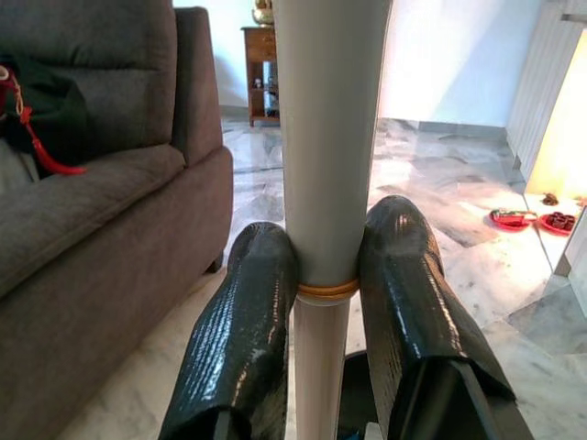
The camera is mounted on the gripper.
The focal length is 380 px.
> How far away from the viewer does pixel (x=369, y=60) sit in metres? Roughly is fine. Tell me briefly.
Estimated at 0.07 m.
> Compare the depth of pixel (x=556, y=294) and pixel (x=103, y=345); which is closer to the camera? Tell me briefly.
Going with pixel (x=103, y=345).
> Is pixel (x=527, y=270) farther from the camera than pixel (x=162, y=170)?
Yes
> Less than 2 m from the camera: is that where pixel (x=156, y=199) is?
Yes
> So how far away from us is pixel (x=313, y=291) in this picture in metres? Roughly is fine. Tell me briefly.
Around 0.10 m.
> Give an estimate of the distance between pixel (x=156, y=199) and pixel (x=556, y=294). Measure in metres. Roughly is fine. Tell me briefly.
Roughly 1.29 m.
